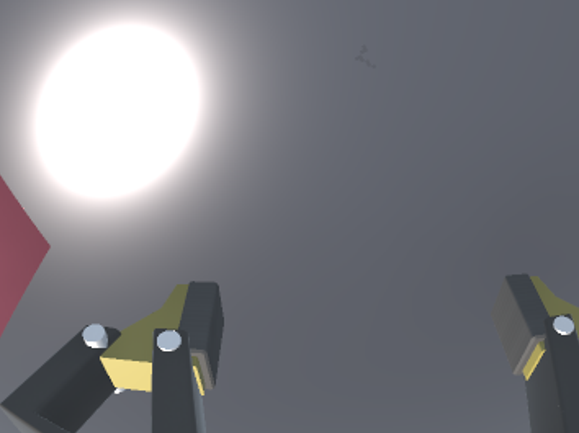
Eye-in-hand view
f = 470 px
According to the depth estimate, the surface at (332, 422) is 0.163 m from the camera.
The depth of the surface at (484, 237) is 0.108 m.
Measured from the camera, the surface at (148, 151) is 0.095 m away.
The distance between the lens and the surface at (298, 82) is 0.085 m.
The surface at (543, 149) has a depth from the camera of 0.093 m.
